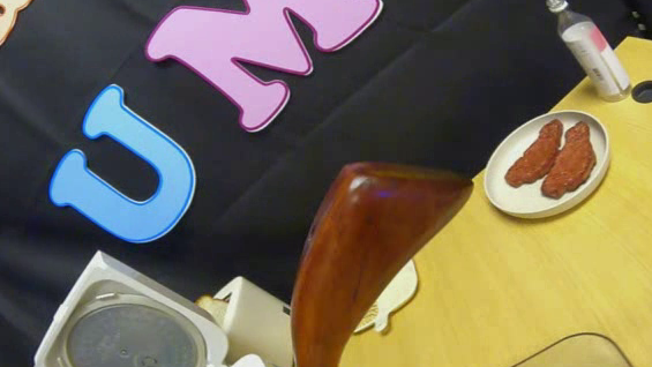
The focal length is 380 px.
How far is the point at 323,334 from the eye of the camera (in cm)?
9.8

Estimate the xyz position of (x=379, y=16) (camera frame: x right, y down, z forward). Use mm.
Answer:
(98, -340, 596)

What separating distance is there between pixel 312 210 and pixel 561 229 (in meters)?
0.470

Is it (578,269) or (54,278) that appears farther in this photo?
(54,278)

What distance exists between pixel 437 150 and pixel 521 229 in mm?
280

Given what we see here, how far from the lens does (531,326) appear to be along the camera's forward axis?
1.113 ft

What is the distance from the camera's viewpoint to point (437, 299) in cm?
48.9

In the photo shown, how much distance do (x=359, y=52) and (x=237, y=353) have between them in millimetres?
616

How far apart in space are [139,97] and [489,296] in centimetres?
70.2

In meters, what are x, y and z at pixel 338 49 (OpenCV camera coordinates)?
(0.025, -0.272, 0.619)

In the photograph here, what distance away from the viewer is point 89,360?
0.369 meters

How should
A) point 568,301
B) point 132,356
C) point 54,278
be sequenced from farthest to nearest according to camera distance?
point 54,278, point 132,356, point 568,301

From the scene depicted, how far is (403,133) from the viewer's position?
0.683 meters

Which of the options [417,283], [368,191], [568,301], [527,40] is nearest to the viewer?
[368,191]

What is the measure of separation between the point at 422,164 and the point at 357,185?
0.645 metres

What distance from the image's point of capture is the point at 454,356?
390mm

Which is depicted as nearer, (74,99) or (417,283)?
(417,283)

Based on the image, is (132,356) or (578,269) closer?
(578,269)

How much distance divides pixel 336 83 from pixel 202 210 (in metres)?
0.393

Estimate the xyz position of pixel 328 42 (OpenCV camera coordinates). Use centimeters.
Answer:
(0.7, -28.5, 61.3)

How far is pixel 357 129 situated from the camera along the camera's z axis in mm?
677

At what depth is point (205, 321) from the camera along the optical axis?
1.429ft

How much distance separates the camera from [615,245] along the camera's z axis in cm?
31.6
